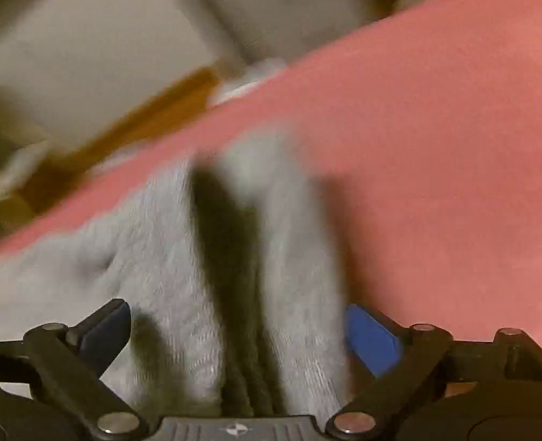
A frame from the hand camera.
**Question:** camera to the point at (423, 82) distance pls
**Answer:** About 0.347 m.

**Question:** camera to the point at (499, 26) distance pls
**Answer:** About 0.334 m.

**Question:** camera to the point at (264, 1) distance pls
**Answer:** About 1.259 m.

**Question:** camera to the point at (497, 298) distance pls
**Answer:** About 0.212 m.

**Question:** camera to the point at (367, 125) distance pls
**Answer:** About 0.348 m.

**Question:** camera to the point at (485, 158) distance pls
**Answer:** About 0.269 m.

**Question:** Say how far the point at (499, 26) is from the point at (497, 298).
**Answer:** Estimated: 0.296 m.

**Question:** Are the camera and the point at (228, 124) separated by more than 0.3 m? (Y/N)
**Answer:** Y

